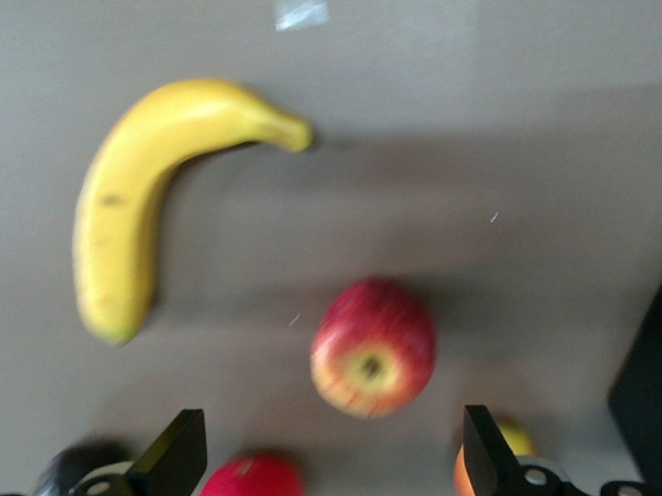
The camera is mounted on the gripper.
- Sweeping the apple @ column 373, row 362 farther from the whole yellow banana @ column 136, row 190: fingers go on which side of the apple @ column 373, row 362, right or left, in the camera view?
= left
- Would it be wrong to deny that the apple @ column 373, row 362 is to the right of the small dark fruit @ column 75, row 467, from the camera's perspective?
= yes
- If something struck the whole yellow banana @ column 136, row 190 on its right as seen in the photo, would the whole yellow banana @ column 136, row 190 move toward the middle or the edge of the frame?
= the edge
